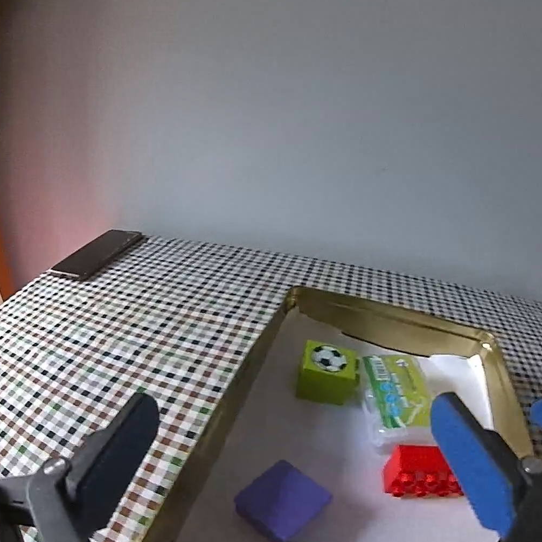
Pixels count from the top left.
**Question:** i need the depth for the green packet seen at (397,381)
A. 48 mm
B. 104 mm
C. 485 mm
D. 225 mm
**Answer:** D

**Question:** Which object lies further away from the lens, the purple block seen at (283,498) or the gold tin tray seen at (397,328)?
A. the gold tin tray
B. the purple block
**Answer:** A

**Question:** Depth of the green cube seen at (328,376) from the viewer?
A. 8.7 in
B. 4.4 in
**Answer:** A

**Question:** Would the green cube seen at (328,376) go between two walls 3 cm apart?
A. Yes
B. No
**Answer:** B

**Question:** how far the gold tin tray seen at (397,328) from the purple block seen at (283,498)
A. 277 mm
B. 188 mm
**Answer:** B

